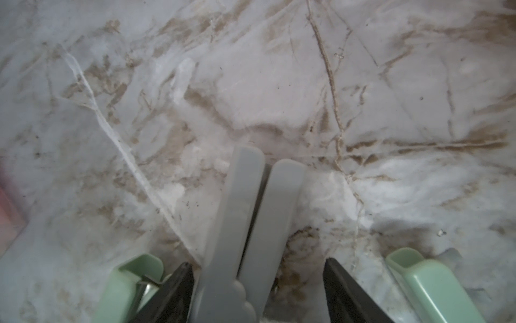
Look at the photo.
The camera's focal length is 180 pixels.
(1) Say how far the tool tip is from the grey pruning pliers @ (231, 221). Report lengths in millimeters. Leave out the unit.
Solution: 31
